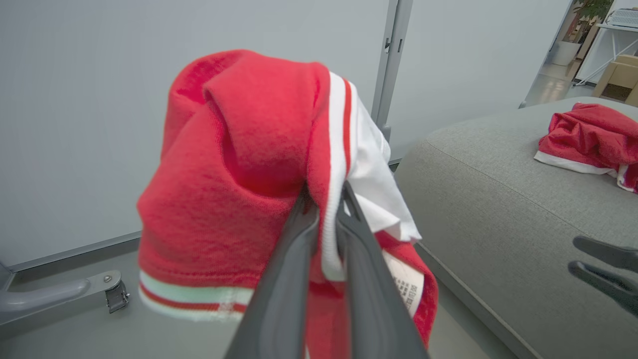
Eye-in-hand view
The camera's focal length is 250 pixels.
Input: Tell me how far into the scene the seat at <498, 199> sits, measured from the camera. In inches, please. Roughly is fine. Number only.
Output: 16
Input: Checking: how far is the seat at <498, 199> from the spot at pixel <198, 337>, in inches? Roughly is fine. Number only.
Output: 25
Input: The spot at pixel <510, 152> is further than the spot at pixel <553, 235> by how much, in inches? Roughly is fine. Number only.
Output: 4
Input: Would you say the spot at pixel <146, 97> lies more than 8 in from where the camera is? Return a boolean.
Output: true
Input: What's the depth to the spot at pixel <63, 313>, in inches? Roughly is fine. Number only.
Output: 19
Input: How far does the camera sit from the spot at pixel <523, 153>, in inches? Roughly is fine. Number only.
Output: 18
